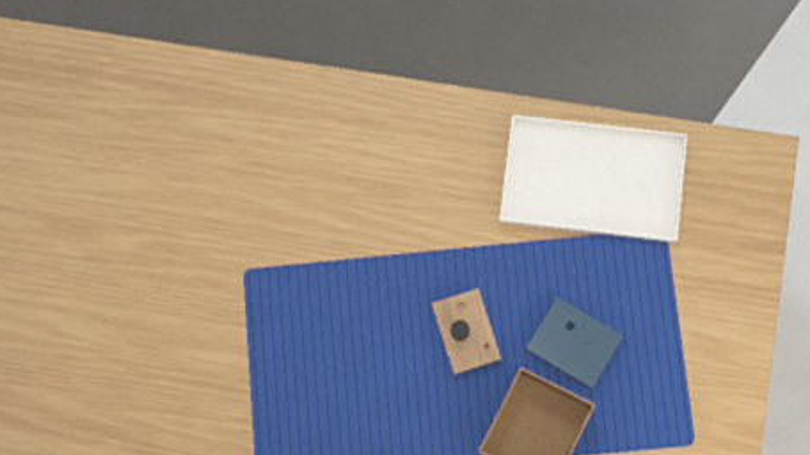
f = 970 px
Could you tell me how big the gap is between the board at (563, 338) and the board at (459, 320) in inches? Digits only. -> 1
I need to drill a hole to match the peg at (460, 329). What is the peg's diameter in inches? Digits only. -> 1
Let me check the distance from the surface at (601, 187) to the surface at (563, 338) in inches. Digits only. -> 7
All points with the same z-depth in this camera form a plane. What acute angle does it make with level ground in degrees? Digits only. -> 15
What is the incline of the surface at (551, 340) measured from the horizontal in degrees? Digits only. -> 0
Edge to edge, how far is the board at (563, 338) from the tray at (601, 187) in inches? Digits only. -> 3
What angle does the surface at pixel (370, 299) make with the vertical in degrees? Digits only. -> 90
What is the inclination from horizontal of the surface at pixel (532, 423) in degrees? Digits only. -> 0
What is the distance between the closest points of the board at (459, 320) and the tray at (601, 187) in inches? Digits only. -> 3
